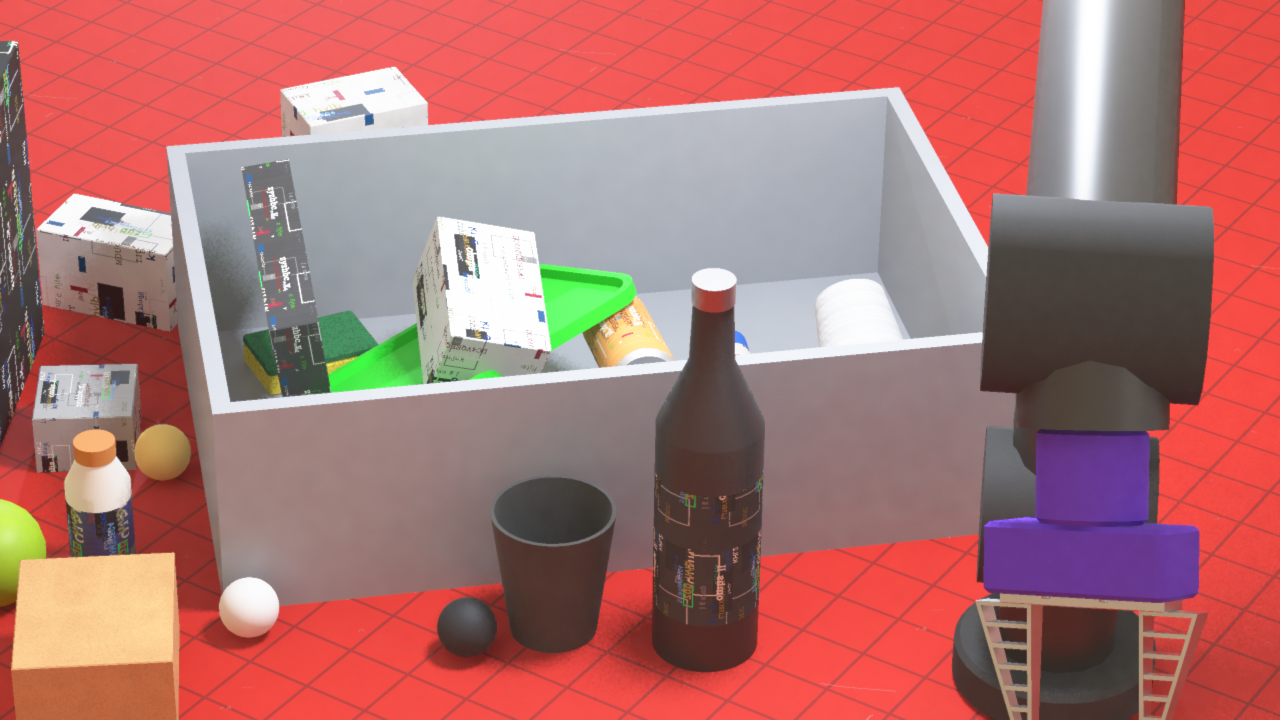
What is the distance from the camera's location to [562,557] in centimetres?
248.4

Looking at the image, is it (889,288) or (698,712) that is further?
(889,288)

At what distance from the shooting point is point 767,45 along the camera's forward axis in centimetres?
336.3

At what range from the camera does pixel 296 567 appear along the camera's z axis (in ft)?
8.434

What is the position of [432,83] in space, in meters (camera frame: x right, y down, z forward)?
(-0.192, -0.256, 3.289)

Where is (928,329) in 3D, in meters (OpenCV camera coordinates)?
(0.231, -0.024, 2.847)

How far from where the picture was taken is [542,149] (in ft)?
9.430

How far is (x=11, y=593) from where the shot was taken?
2552mm

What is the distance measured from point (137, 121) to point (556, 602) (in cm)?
89.9

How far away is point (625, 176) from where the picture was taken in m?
2.902

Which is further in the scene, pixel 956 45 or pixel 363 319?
pixel 956 45

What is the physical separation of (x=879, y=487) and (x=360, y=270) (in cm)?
51.3

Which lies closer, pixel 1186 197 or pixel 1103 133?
pixel 1103 133

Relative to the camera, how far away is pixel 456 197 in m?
2.882

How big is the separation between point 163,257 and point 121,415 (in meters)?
0.205

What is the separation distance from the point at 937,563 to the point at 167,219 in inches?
28.35

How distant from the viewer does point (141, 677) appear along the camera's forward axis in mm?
2420
